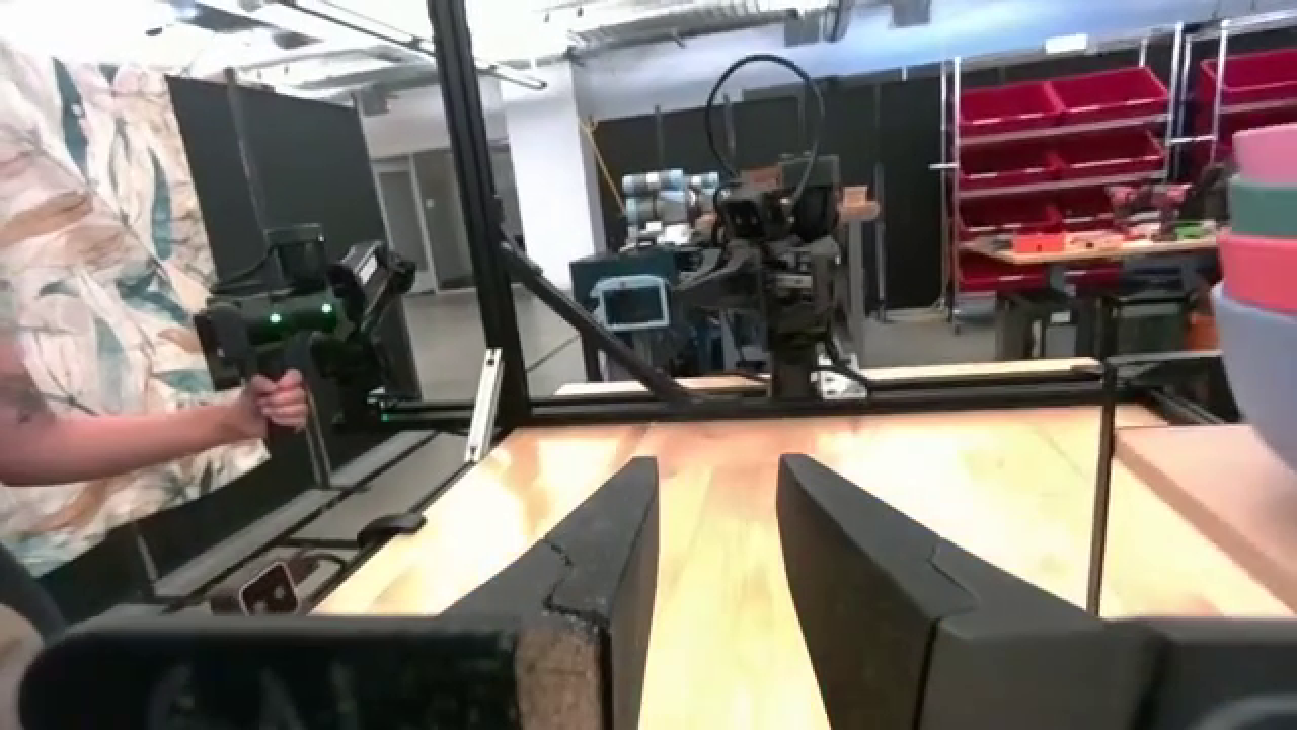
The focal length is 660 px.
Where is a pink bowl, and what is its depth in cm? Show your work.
Pixel: (1259, 260)
Endpoints: (1258, 238), (1258, 307)
Span in the image = 307 - 238 = 69 px
Physical span ~ 2.1 cm
Depth = focal length * physical span / span in the image = 660 * 2.1 / 69 = 20.1 cm
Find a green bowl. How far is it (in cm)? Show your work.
Pixel: (1263, 203)
Endpoints: (1260, 234), (1265, 185)
Span in the image = sqrt((1265 - 1260)**2 + (234 - 185)**2) = 49 px
Physical span ~ 1.4 cm
Depth = focal length * physical span / span in the image = 660 * 1.4 / 49 = 18.9 cm
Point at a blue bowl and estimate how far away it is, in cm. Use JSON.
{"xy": [1259, 333], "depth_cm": 19.6}
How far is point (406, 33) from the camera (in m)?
4.52
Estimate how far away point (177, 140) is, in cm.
234.4
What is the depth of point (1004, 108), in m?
4.11
